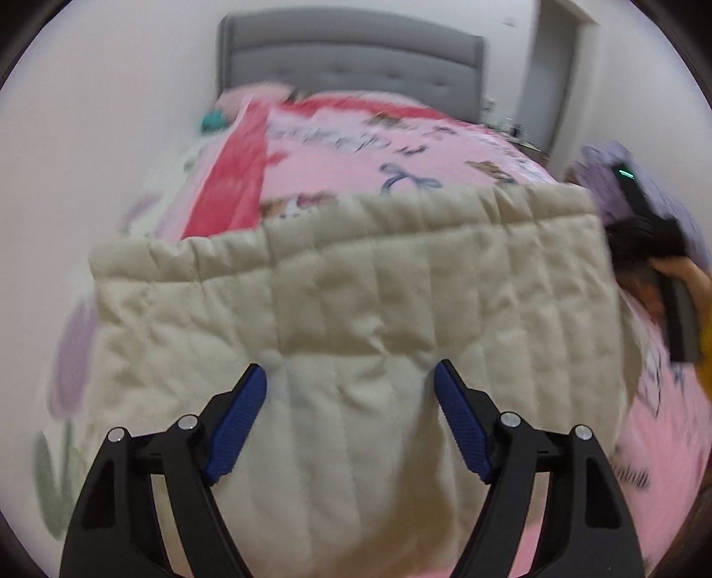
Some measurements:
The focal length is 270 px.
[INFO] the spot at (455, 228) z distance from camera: 5.4 in.
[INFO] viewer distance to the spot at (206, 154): 20.6 in.
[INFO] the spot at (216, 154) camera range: 20.2 in.
